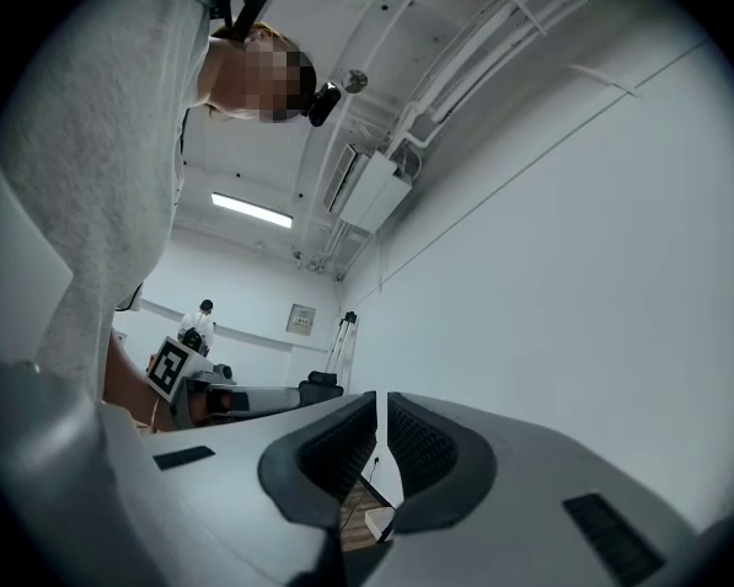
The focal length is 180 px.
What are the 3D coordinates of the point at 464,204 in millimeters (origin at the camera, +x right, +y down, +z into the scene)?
(732, -682, 1244)

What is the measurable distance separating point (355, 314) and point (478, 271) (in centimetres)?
197.9

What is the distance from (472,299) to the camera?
3.235 ft

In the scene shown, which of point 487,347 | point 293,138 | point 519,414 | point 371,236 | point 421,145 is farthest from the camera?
point 371,236

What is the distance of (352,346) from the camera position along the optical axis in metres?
2.554

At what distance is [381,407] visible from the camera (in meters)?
1.483

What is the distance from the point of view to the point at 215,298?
2.967 metres

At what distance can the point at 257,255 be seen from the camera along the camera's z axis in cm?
355.9

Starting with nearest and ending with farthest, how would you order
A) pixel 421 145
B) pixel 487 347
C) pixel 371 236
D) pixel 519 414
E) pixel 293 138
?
1. pixel 519 414
2. pixel 487 347
3. pixel 421 145
4. pixel 293 138
5. pixel 371 236

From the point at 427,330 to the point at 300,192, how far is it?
2.663 m

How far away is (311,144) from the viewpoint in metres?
1.947

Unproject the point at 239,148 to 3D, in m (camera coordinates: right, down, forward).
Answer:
(-1.804, -2.025, 1.956)

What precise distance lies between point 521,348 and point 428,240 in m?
1.174

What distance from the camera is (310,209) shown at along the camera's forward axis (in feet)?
7.745

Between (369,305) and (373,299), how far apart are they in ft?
0.369

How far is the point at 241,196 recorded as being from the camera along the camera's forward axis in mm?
2632

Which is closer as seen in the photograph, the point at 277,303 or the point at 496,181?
the point at 496,181

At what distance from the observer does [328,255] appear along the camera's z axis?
11.273ft

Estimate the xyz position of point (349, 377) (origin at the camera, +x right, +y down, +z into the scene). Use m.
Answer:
(-0.234, 1.103, 2.331)

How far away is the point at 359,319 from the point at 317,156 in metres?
2.257

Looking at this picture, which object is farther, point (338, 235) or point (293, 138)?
point (338, 235)

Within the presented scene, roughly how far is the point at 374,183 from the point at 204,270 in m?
3.552

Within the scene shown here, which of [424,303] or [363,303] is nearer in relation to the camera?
[424,303]
